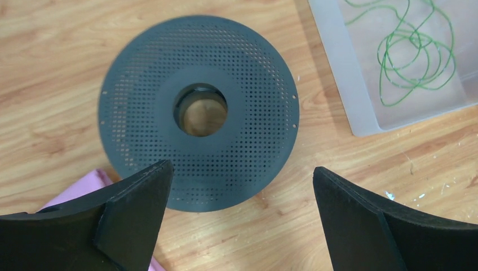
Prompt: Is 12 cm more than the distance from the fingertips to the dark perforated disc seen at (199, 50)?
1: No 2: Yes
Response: 1

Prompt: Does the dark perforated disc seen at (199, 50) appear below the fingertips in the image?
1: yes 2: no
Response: 2

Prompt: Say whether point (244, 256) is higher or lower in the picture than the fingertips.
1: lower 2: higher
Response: 1

